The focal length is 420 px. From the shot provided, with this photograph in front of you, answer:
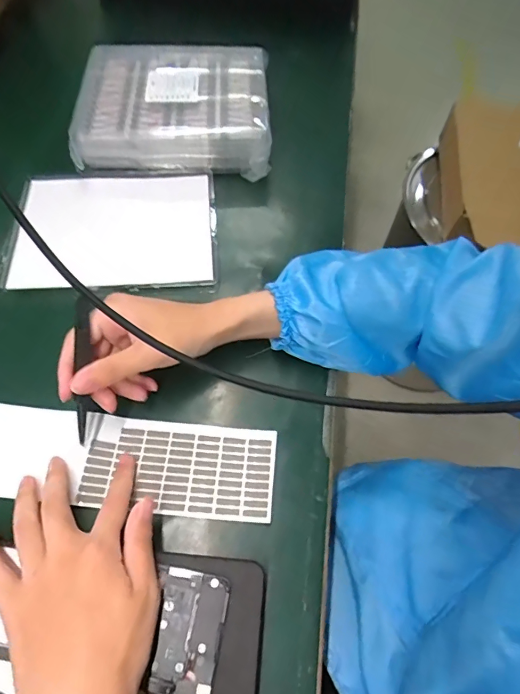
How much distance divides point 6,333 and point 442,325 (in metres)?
0.39

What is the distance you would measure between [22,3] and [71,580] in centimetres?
111.0

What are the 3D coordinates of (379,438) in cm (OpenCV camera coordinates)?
(33.1, 25.3, 117.1)

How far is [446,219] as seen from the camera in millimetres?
828

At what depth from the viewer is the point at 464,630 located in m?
0.29

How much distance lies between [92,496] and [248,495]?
12.0 centimetres

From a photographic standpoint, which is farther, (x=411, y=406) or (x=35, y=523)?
(x=35, y=523)

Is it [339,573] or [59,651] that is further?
[339,573]

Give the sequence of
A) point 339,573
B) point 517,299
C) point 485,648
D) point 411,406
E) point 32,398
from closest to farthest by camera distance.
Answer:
point 411,406 → point 485,648 → point 517,299 → point 32,398 → point 339,573

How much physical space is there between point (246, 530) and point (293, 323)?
0.549ft

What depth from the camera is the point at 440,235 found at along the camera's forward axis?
33.47 inches

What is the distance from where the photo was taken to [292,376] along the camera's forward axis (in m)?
0.39

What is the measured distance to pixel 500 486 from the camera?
0.48m

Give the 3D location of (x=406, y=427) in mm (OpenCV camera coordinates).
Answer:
(395, 217, 1139)

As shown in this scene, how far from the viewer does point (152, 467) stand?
0.34 metres

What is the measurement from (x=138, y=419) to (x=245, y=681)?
19.7 cm

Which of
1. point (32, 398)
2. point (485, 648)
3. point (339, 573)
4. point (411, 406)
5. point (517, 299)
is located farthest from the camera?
point (339, 573)

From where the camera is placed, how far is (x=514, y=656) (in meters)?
0.26

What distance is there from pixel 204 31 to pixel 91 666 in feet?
2.83

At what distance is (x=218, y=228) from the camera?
461 mm

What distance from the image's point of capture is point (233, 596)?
0.28m

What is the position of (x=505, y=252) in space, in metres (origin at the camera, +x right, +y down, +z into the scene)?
(0.200, -0.076, 0.344)

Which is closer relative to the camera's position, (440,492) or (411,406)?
(411,406)
